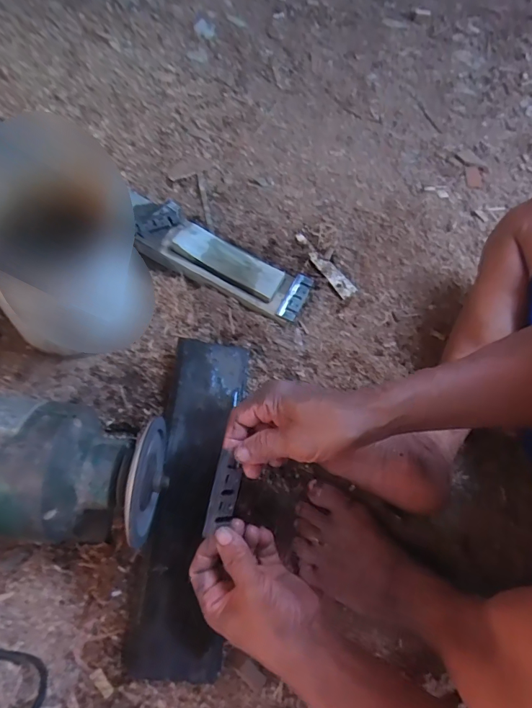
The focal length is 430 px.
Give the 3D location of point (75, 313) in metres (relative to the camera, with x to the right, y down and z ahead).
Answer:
(-0.257, -0.054, 0.575)

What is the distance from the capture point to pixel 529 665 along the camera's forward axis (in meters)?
0.224

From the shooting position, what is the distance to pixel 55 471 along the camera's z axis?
35.6 cm

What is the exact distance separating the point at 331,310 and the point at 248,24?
2.663 feet

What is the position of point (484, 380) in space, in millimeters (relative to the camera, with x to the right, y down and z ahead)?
(183, 22, 357)

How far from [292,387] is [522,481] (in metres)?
0.425

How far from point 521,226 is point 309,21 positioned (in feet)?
2.805

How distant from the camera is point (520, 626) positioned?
254 mm

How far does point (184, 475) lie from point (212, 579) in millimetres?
143

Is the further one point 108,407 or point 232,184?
point 232,184

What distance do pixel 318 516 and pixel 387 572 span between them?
9.6cm

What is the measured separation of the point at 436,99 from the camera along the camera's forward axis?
0.918 meters

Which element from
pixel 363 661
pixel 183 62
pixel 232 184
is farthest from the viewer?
pixel 183 62

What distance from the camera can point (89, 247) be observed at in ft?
1.924

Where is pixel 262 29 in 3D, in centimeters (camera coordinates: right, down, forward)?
(-0.9, -77.9, 102.9)

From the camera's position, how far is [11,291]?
52.8 cm

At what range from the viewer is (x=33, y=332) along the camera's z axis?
54.5cm

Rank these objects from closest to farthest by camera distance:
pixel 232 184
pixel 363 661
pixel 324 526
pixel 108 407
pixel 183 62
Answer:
1. pixel 363 661
2. pixel 324 526
3. pixel 108 407
4. pixel 232 184
5. pixel 183 62

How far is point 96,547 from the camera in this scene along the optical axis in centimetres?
48.6

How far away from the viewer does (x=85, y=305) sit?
1.912 ft

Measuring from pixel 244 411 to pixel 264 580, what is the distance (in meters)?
0.144

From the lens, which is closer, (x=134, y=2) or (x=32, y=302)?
(x=32, y=302)

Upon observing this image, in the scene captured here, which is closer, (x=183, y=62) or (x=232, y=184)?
(x=232, y=184)
